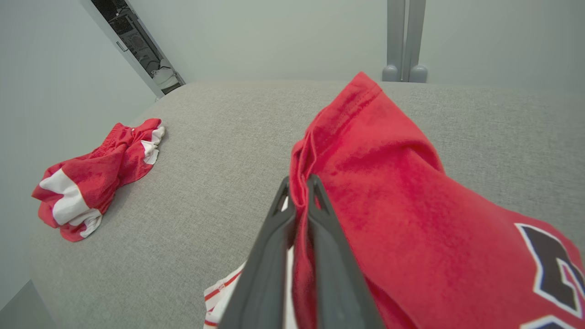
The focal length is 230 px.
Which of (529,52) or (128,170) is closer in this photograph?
(128,170)

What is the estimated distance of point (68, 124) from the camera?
2.293ft

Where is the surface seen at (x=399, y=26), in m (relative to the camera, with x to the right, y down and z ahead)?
(0.252, -0.321, 0.517)

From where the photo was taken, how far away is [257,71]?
845 millimetres

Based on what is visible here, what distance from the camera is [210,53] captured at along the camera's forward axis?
2.928 feet

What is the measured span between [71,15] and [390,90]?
36.69 inches

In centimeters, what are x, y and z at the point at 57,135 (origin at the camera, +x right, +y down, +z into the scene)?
(-74.4, -9.1, 68.4)

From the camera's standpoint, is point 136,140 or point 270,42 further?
point 270,42

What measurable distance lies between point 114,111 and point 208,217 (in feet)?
2.634

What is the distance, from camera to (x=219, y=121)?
38.9 cm

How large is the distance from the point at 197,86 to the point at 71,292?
1.508 feet

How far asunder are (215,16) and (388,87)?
67.7 centimetres

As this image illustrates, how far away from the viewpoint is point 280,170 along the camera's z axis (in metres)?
0.272

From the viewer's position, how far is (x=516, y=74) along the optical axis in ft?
1.548

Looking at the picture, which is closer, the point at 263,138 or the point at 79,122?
the point at 263,138

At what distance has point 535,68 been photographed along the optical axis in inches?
17.56

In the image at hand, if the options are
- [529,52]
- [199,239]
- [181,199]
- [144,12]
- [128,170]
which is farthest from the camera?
[144,12]

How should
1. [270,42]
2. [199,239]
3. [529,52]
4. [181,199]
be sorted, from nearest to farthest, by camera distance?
[199,239] → [181,199] → [529,52] → [270,42]

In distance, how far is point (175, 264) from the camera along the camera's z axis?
238mm

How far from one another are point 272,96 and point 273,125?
0.090m

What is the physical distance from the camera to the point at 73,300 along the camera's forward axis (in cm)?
26.4

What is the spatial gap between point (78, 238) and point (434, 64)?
0.782 metres

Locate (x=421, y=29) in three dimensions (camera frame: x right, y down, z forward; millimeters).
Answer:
(294, -304, 499)
